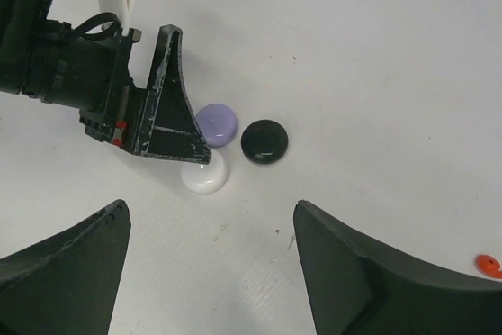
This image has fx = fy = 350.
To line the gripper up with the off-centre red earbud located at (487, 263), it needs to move 230 mm right.
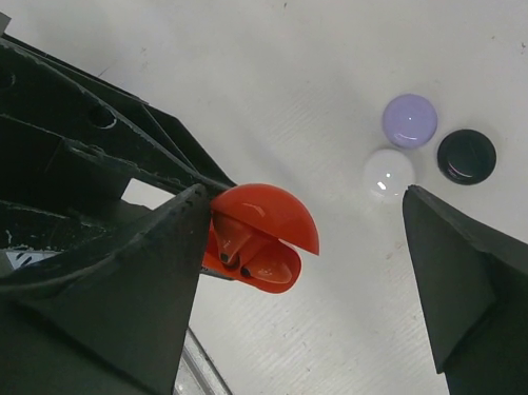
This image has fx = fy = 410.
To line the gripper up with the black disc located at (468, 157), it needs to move 136 mm right.
